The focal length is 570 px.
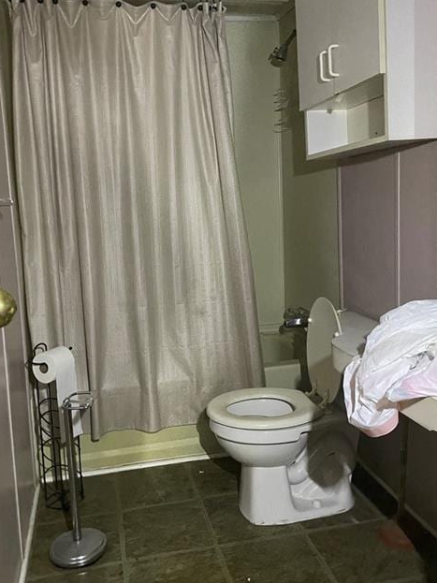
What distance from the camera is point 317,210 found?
2.68m

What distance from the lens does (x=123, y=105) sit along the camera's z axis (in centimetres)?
241

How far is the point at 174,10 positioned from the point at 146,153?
2.06ft

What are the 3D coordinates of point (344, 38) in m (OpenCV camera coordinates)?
(0.42, -0.83, 1.85)

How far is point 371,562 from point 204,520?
630mm

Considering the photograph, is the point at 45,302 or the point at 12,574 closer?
the point at 12,574

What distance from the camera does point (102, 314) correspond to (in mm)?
2481

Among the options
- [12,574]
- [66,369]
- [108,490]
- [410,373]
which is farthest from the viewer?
[108,490]

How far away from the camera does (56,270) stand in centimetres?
241

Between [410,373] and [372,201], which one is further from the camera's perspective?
[372,201]

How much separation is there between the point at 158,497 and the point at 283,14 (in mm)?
2382

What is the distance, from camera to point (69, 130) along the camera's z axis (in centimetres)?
236

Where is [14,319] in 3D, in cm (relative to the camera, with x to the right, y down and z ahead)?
(-77, 11, 213)

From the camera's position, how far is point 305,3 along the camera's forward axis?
2.10 metres

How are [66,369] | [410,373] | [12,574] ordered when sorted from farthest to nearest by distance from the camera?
[66,369] > [12,574] > [410,373]

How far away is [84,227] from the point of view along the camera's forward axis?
240 cm

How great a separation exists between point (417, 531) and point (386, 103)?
148cm

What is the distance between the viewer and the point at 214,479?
8.31 ft

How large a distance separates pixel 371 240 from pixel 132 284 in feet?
3.41

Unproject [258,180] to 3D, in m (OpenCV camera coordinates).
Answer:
(0.22, -0.61, 3.06)

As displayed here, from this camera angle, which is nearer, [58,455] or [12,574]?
[12,574]

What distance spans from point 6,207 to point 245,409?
4.07 feet

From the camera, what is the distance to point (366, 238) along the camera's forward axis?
2250 mm
